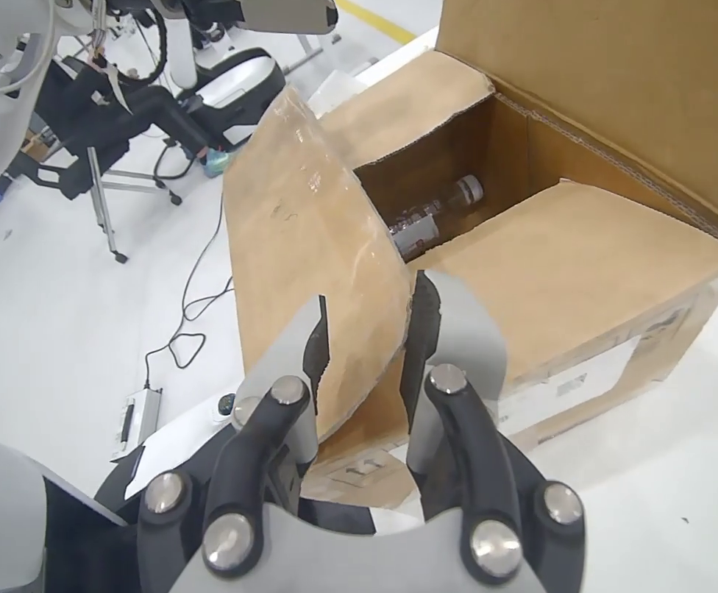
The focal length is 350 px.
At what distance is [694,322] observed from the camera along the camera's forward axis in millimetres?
167

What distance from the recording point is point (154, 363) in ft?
4.70

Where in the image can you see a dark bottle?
(438,211)

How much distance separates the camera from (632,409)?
250 mm

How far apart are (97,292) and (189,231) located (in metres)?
0.63

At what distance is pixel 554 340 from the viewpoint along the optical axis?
150 millimetres

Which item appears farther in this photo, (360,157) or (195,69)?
(195,69)

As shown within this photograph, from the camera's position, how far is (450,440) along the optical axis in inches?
2.87

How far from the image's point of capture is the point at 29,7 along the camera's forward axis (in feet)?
0.63

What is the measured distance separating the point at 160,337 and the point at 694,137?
1.72 m

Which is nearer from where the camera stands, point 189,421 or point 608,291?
point 608,291

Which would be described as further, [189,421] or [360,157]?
[189,421]

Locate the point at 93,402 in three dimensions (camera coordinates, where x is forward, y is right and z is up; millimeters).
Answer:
(1461, -1125, -450)

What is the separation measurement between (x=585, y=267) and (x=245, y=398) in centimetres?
16.1

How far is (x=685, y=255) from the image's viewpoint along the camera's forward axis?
0.14 m

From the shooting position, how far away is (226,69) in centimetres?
207.4

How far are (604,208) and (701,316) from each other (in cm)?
7.3

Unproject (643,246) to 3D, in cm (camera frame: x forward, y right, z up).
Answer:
(15.7, 13.1, 2.3)
